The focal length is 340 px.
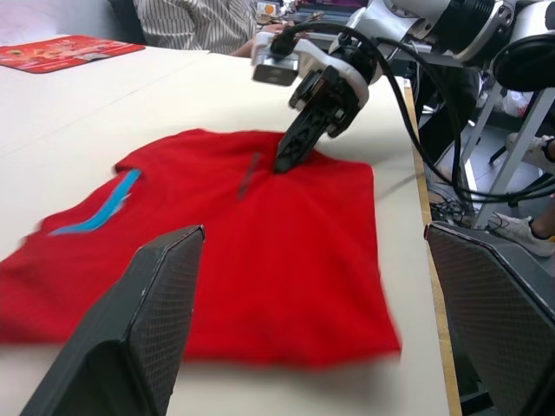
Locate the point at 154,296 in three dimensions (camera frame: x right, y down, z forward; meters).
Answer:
(-0.023, 0.017, 0.065)

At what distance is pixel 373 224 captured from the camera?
0.247 m

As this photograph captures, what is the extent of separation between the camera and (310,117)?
31.4 centimetres

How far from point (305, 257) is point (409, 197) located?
14.1 cm

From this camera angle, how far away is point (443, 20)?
293 mm

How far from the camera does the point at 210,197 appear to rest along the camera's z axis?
0.853 feet

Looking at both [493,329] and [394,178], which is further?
[394,178]

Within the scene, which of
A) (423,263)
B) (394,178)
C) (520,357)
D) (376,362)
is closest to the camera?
(520,357)

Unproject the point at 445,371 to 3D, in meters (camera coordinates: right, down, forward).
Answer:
(0.084, 0.081, 0.167)

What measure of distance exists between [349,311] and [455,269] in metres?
0.096

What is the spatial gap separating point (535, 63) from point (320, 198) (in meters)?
0.218

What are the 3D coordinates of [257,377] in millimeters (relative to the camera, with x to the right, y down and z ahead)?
(-9, 77, 155)

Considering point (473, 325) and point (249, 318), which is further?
point (249, 318)

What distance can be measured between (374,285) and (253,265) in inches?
2.74

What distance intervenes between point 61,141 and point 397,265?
0.352 metres

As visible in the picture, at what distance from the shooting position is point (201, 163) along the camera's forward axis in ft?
0.990

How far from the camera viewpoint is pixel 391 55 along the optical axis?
30.7cm

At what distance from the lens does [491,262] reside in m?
0.070

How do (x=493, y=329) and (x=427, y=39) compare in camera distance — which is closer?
(x=493, y=329)

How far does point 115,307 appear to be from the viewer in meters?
0.061

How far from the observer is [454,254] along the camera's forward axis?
8.5 cm

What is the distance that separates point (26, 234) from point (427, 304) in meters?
0.267

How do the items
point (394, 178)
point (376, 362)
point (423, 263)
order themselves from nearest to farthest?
point (376, 362) → point (423, 263) → point (394, 178)
